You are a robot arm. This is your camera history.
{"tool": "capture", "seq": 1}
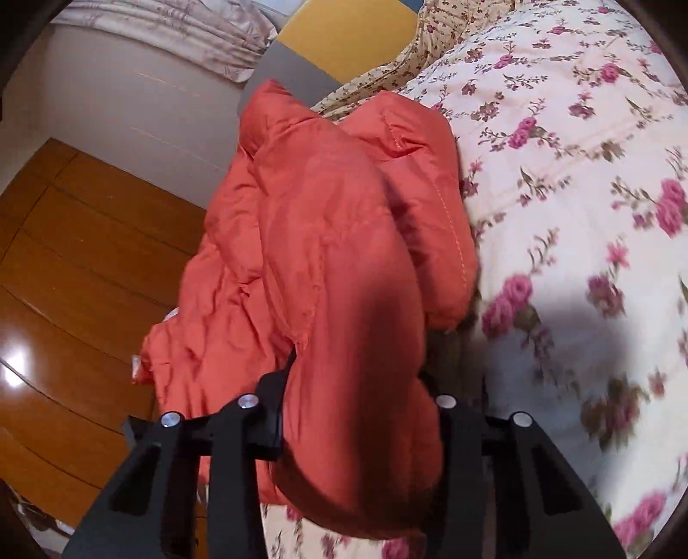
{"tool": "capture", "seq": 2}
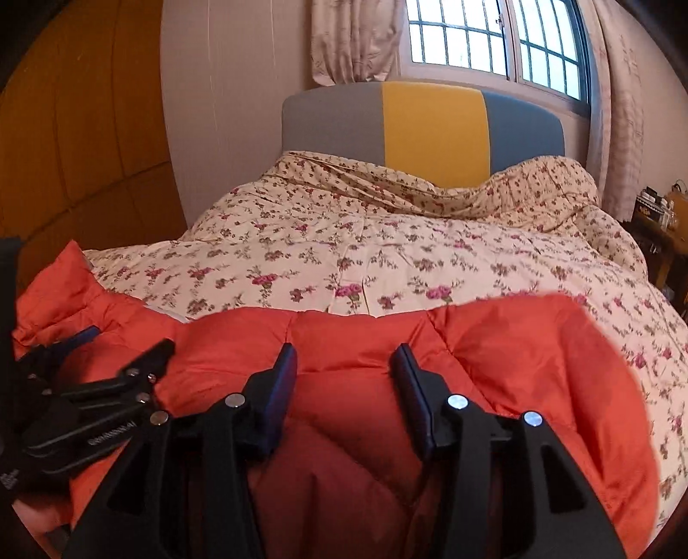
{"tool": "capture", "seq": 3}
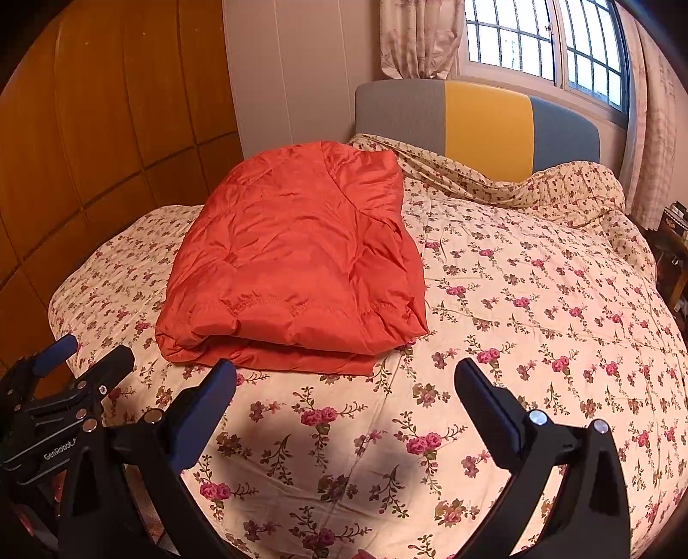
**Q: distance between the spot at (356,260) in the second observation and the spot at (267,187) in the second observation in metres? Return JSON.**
{"answer_m": 0.564}

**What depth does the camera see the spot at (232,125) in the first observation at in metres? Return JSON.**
{"answer_m": 1.131}

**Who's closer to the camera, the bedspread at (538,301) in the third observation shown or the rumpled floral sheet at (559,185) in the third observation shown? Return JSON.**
{"answer": "bedspread"}

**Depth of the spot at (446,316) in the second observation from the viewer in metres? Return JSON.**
{"answer_m": 0.134}

